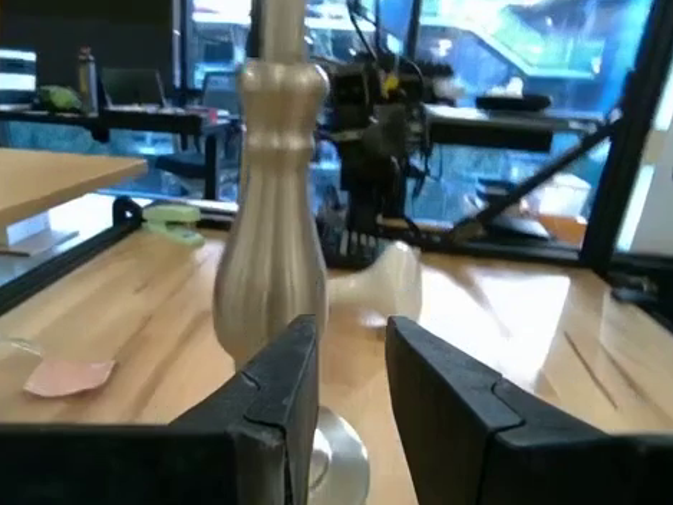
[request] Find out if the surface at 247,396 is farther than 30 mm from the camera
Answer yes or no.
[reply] Yes.
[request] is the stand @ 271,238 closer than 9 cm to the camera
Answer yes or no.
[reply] No.
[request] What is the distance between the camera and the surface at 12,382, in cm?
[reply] 35.8 cm.
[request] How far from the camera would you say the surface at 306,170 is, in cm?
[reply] 20.6 cm.
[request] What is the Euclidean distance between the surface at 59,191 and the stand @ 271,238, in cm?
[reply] 60.4 cm.
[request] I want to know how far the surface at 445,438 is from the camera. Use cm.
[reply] 7.2 cm.
